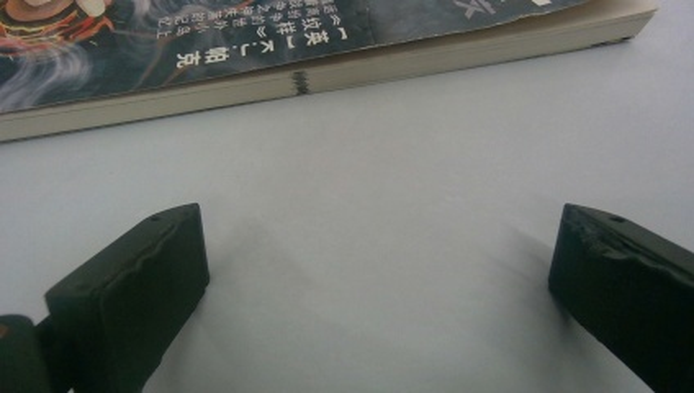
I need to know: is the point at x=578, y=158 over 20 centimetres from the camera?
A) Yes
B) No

B) No

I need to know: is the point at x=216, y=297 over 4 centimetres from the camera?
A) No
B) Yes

B) Yes

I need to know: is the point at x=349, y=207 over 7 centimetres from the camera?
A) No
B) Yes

B) Yes

